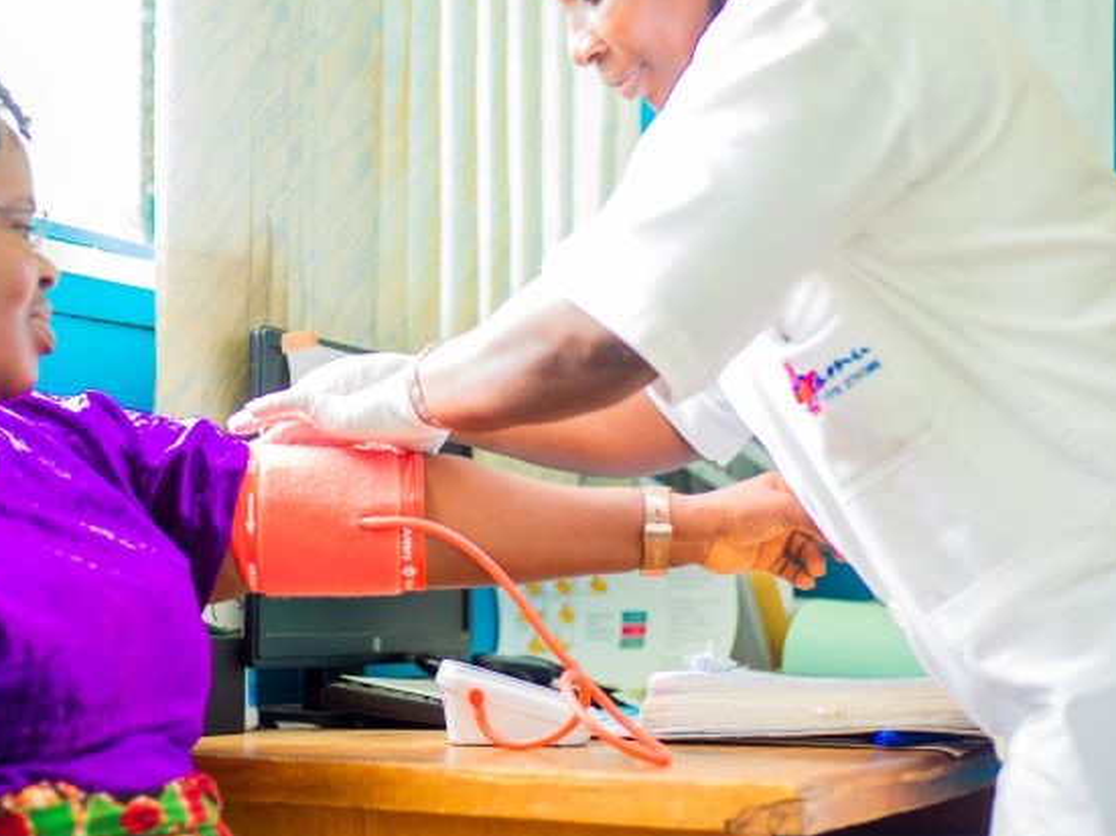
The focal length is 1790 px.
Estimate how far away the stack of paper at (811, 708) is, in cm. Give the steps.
Edges: (640, 704), (958, 704)
Real size ≈ 28.1 cm
Size in the image = 958 - 640 = 318 px
Distance = focal length × real size / size in the image = 1790 × 28.1 / 318 = 158.2 cm
